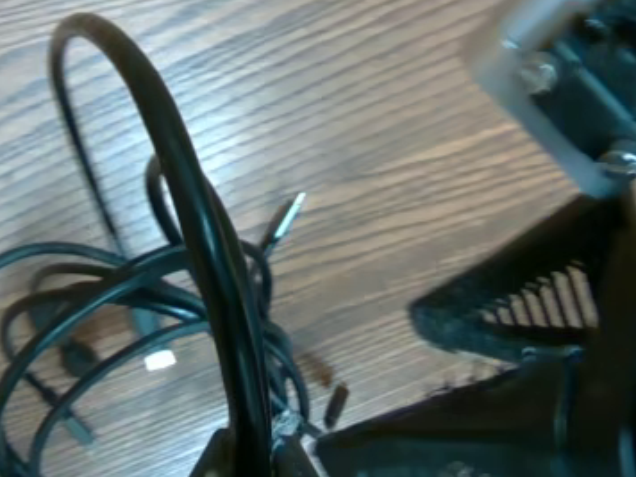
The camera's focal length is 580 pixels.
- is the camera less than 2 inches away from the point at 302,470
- nope
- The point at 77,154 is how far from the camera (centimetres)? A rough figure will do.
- approx. 30 centimetres
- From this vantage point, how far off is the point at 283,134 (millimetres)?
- approx. 337 millimetres
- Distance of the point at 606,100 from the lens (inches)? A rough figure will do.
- approx. 4 inches
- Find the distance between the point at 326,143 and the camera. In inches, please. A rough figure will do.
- approx. 14 inches
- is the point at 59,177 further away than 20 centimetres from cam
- yep
